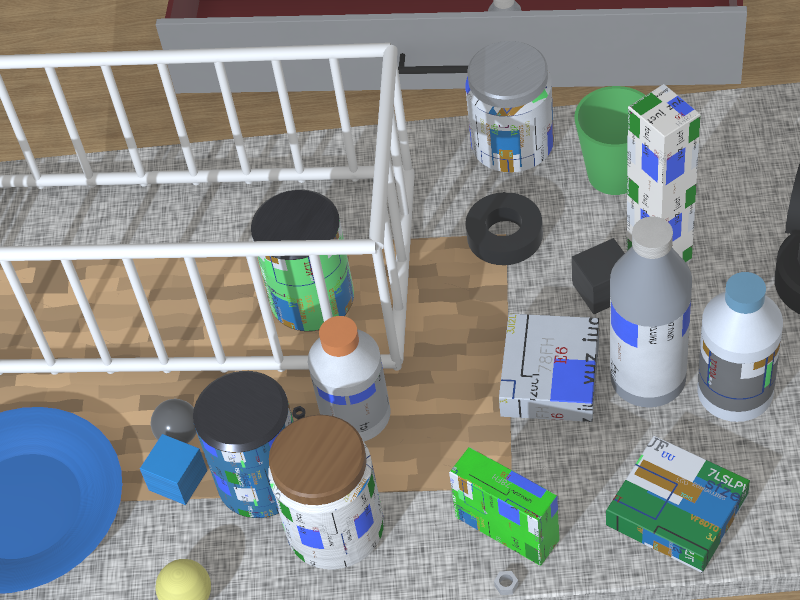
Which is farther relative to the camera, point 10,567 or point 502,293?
point 502,293

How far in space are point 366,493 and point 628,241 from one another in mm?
361

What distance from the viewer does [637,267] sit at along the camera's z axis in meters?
1.319

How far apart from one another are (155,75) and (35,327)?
148.1 centimetres

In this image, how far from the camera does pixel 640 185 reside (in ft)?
4.735

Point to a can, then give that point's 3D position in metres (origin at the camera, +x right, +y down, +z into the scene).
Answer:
[297, 271], at (-0.084, -0.023, 1.442)

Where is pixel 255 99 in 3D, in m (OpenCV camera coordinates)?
(-0.233, -0.323, 2.830)

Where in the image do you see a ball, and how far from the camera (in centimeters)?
[174, 420], 143.0 centimeters

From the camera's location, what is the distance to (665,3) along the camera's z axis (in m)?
2.637

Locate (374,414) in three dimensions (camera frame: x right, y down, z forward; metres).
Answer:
(-0.021, 0.093, 1.423)

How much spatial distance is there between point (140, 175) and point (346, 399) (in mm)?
359

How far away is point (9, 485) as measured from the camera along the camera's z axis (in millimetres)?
1448

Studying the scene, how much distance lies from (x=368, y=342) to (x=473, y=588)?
20.9 centimetres

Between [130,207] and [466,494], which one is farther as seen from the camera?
[130,207]

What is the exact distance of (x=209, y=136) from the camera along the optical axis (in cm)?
279.2

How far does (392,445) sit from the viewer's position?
56.66 inches

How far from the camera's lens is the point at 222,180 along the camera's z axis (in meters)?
1.617

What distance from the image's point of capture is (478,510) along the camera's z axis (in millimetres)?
1357

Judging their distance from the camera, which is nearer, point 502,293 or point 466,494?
point 466,494
